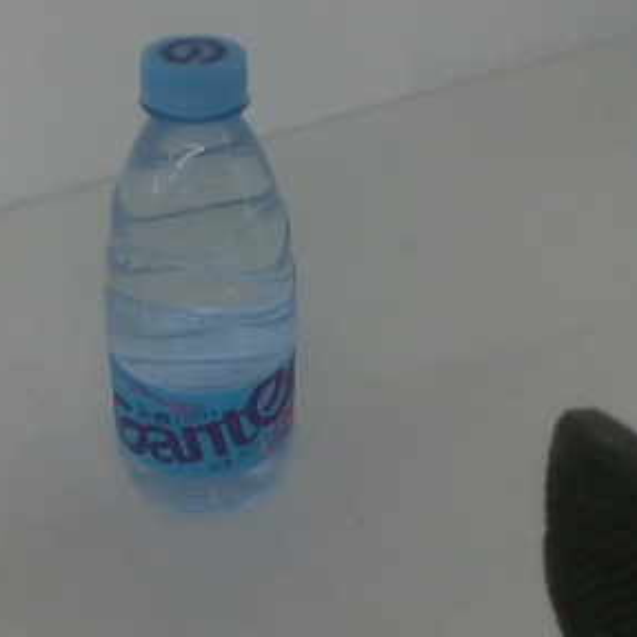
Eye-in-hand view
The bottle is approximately 6 centimetres in width.
